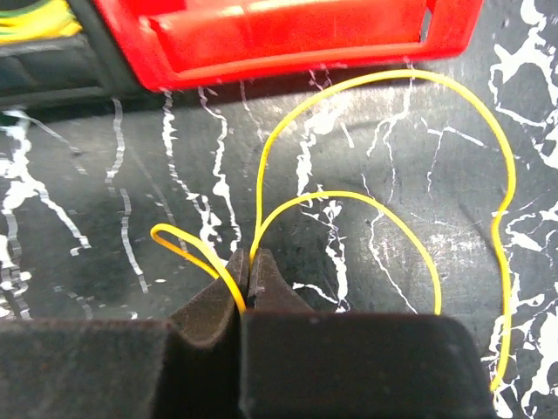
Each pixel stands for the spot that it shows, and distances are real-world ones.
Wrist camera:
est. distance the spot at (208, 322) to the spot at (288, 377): 5 centimetres.
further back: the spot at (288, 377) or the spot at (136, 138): The spot at (136, 138).
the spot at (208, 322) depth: 8 centimetres.
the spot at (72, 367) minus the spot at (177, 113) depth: -15 centimetres.
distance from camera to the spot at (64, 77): 15 centimetres.
